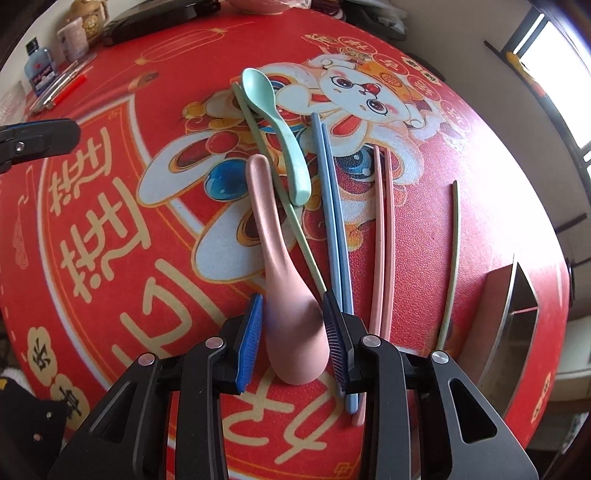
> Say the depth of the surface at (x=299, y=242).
roughly 144mm
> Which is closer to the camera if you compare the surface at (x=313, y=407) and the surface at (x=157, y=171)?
the surface at (x=313, y=407)
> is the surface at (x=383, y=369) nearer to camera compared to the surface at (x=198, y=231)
yep
